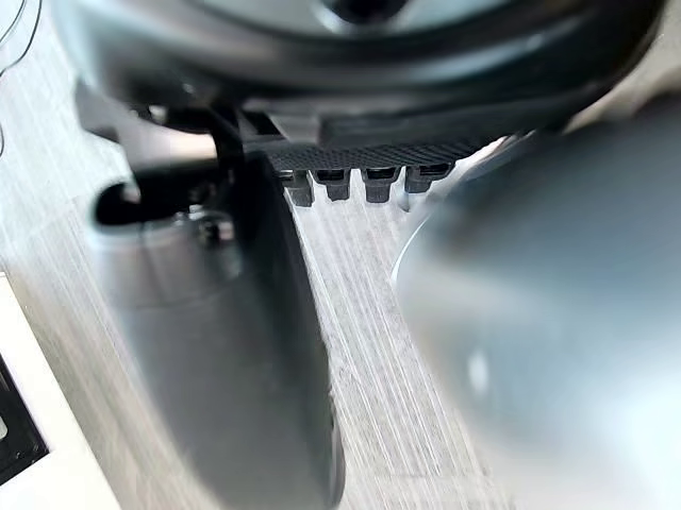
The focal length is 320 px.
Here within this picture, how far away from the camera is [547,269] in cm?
13.3

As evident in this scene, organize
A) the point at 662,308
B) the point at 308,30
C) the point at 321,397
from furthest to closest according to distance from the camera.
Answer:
1. the point at 662,308
2. the point at 321,397
3. the point at 308,30

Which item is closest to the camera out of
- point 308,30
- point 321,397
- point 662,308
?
point 308,30

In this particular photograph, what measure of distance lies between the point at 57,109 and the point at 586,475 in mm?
1416

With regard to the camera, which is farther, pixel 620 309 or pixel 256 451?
pixel 620 309

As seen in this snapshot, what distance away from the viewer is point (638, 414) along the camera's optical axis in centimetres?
11.8

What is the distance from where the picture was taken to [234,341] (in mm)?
53

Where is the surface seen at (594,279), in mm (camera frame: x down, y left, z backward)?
(8, -93, -122)

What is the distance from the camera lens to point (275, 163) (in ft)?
0.241

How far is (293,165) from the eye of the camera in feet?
0.259

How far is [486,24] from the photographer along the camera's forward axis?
0.144ft

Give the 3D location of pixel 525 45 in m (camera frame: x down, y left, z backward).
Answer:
(-0.031, -0.025, -0.046)

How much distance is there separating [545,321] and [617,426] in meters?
0.046

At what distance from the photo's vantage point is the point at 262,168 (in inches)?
2.41

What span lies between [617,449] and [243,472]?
0.142 meters

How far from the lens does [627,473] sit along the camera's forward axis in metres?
0.123

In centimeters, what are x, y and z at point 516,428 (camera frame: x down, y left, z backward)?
(8.0, -8.0, -15.3)

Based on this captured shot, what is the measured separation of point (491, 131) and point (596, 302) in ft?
0.325

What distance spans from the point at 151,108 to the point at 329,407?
6.6cm

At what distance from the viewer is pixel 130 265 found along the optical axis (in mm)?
45

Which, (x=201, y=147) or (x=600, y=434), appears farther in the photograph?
(x=600, y=434)

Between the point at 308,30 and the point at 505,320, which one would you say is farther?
the point at 505,320
